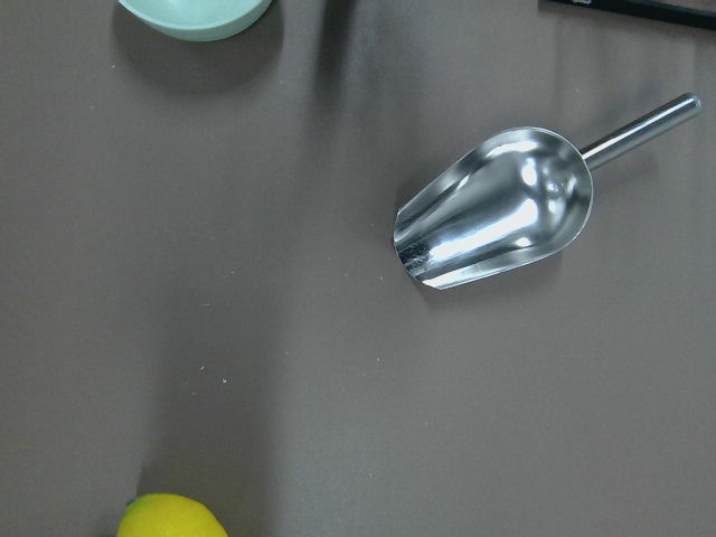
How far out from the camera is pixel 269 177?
40.6 centimetres

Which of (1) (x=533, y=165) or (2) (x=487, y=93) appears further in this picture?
(2) (x=487, y=93)

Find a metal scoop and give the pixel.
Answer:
(503,214)

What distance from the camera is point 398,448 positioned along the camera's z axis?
1.294 ft

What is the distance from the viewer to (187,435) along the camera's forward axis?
387 mm

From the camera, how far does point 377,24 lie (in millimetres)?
421

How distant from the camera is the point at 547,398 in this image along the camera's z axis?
403 mm

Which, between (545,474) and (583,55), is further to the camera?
(583,55)

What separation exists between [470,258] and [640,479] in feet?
0.720

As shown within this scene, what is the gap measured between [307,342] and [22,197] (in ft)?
0.801

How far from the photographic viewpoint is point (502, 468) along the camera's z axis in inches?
15.64

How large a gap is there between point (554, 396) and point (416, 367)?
0.110 meters

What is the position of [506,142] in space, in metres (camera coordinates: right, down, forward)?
(0.108, -0.092, 0.382)

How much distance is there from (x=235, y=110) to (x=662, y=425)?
0.419m

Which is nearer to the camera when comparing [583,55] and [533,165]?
[533,165]

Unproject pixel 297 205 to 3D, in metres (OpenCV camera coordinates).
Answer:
(-0.049, -0.048, 0.405)

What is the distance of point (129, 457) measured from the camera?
38.3cm

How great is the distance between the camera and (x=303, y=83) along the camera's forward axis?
0.414 metres
